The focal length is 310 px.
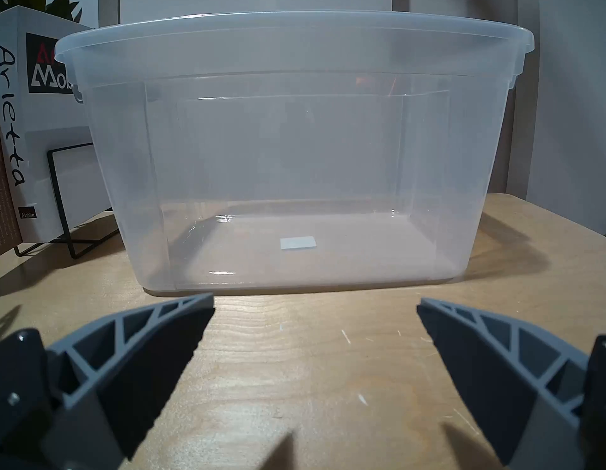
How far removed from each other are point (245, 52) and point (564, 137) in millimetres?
1916

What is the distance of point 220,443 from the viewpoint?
15.7 centimetres

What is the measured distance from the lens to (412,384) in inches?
7.38

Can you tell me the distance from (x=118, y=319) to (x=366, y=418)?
5.71 inches

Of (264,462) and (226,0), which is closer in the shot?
(264,462)

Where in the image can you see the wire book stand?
(69,197)

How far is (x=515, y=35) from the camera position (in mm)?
187

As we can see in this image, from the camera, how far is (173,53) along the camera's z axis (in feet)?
0.65

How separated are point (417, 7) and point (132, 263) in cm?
173.6

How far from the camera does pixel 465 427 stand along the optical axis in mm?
155

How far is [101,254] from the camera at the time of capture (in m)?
0.39

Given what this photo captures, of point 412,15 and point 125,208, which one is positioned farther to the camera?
point 125,208

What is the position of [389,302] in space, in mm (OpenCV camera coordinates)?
(76, 61, 272)

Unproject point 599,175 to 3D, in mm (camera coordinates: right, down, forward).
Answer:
(1750, -327, 1486)

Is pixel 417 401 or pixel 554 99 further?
pixel 554 99

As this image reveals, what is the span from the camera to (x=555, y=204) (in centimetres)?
153.2

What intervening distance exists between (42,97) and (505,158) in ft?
6.51

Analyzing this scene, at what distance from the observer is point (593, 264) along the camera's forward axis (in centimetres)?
30.0
